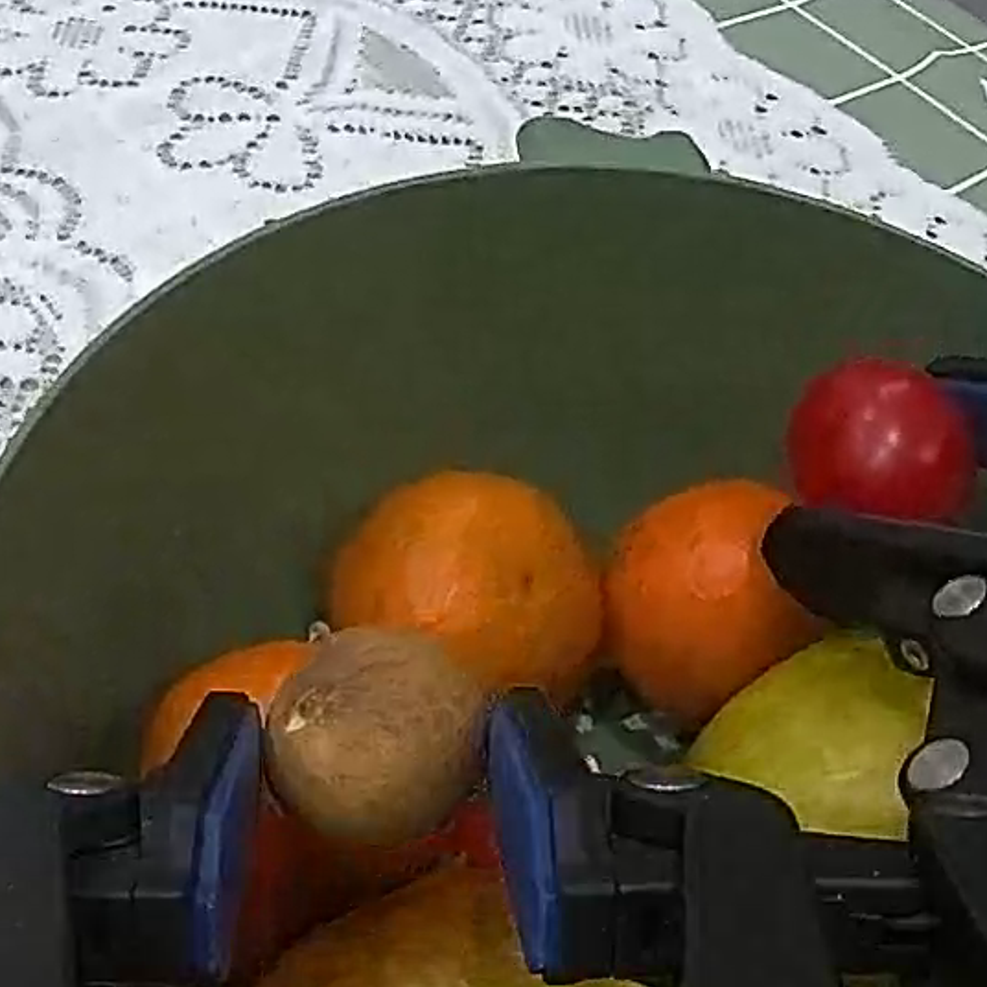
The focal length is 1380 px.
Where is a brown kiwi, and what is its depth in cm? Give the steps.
Location: (378, 735)
Edge pixels: (306, 826), (445, 647)
Size in pixels = √((445 − 306)² + (826 − 647)²) = 227 px
Real size ≈ 2.6 cm
Distance from the camera = focal length × real size ÷ size in pixels = 1380 × 2.6 ÷ 227 = 15.8 cm
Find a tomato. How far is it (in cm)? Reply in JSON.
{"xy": [881, 441], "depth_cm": 18.8}
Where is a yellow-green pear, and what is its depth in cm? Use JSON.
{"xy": [825, 726], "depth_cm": 18.6}
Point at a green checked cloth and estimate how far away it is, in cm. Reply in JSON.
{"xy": [936, 54], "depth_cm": 43.1}
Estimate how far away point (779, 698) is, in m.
0.197
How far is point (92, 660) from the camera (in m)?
0.184
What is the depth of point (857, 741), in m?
0.182
